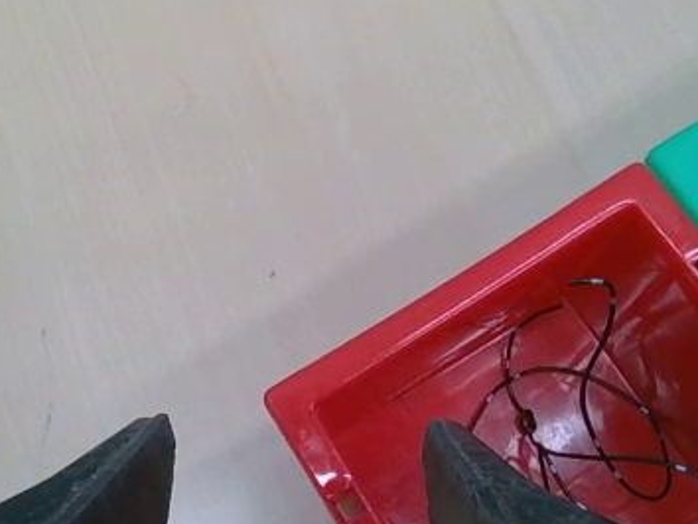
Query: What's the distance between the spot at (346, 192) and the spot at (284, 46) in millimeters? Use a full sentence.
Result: The straight-line distance between the spot at (346, 192) and the spot at (284, 46) is 68 mm.
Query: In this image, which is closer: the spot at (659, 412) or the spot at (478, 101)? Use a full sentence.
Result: From the camera's viewpoint, the closer of the spot at (659, 412) and the spot at (478, 101) is the spot at (659, 412).
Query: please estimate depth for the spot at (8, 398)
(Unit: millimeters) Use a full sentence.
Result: From where the picture was taken, the spot at (8, 398) is about 271 mm away.
